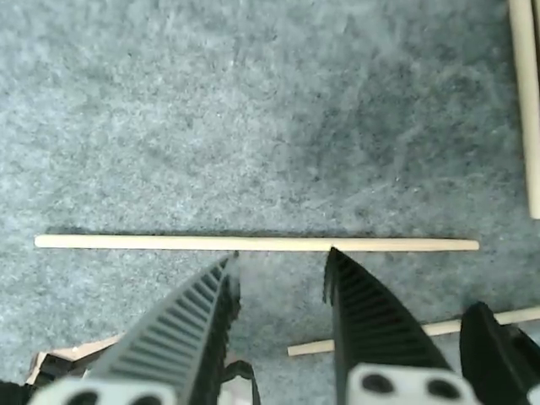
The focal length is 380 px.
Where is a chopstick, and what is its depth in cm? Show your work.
Location: (254, 243)
Endpoints: (34, 241), (478, 246)
Size in the image = √((478 − 34)² + (246 − 241)²) = 444 px
Real size ≈ 20.0 cm
Depth = focal length × real size / size in the image = 380 × 20.0 / 444 = 17.1 cm
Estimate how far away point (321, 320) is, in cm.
19.9
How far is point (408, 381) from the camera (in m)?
0.07
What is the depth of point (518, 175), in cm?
15.6
